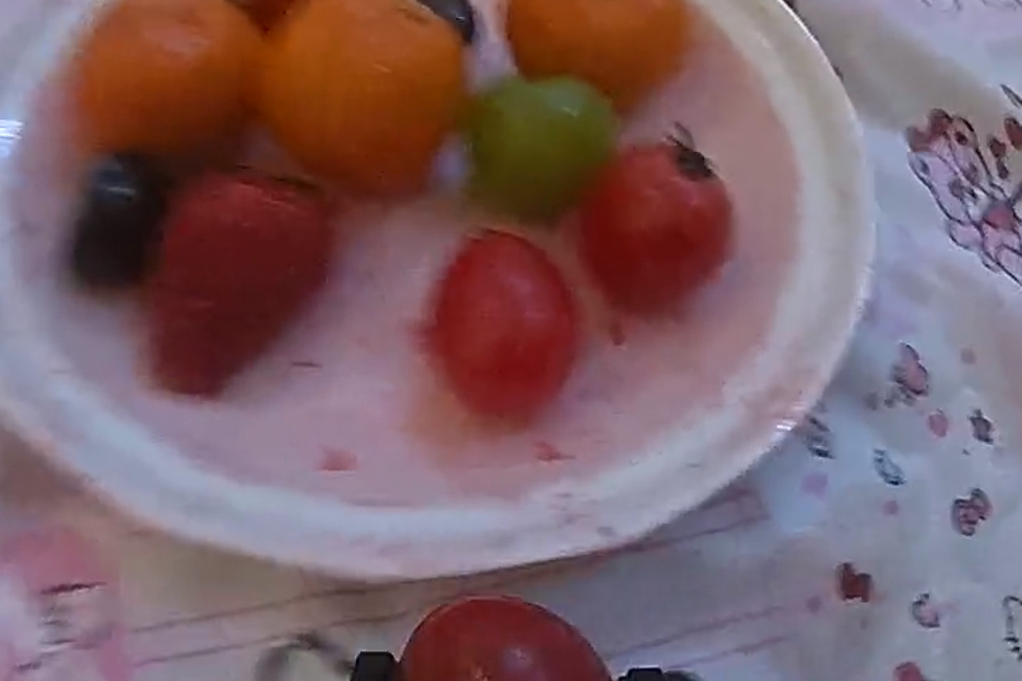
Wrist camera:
1. If I drag the green grape located at (537, 134) straight away from the strawberry located at (247, 242), which way does it move in the image, left or right?
A: left
B: right
B
2. Which way do you tap the green grape located at (537, 134), right or left in this view, to open the gap between it and the strawberry located at (247, 242)?
A: right
B: left
A
3. If the items were listed from top to bottom as they appear in the image, would the green grape located at (537, 134) come before the strawberry located at (247, 242)?
A: yes
B: no
A
4. If the image is covered over from the top downward, is the green grape located at (537, 134) hidden before the strawberry located at (247, 242)?
A: yes
B: no
A
